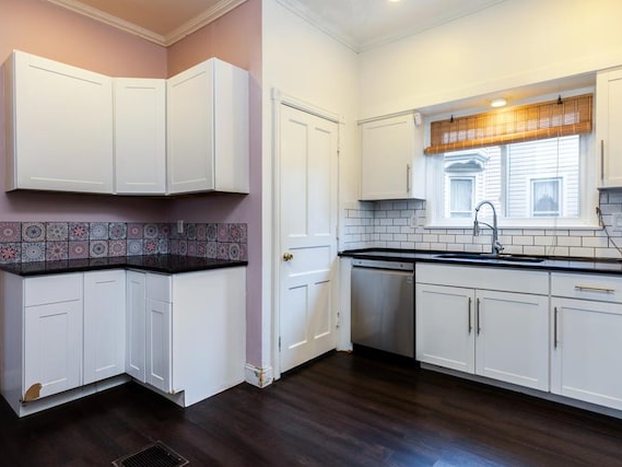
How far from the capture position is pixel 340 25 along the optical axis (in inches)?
129

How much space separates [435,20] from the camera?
3.17 metres

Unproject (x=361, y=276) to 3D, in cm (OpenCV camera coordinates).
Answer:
(45, 38, 327)

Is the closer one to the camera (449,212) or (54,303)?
(54,303)

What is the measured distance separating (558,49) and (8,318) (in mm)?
4240

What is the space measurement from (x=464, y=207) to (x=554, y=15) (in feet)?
5.10

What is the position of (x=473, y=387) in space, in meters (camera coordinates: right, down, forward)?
(1.16, 1.10, 2.64)

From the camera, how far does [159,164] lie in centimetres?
295

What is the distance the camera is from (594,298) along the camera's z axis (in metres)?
2.22

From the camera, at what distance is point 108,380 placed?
2660 millimetres

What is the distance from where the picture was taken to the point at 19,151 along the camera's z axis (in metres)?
2.42

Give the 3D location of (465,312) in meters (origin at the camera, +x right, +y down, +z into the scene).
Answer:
(1.13, 0.58, 2.71)

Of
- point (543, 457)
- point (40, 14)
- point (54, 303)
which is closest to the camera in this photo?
point (543, 457)

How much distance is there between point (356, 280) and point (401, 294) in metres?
0.44

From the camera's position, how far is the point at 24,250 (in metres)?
2.70

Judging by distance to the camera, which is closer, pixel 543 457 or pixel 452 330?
pixel 543 457

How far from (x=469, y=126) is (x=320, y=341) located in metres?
2.32

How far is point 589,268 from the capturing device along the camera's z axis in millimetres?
2213

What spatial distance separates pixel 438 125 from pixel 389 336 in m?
1.98

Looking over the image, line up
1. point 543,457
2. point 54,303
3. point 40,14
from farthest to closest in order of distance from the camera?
point 40,14
point 54,303
point 543,457

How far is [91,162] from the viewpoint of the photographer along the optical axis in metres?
2.74

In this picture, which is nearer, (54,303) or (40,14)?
(54,303)

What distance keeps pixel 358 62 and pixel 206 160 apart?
2.02 metres
